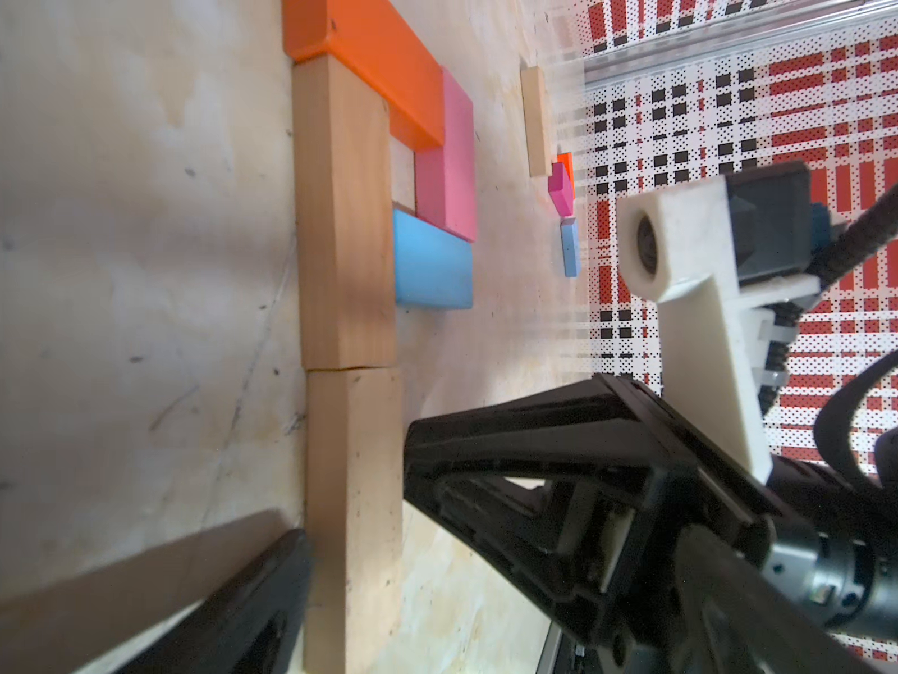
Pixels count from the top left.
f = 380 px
How does the arm need to move the fingertips, in the gripper frame, to reach the light blue block at <432, 256>? (in centimeters) -> left 2.2 centimeters / up 4.9 centimeters / forward 7.2 centimeters
How does the arm need to move the fingertips, in the gripper frame, to reach the long orange brick at <361, 31>? (in centimeters) -> left 3.6 centimeters / up 11.0 centimeters / forward 6.4 centimeters
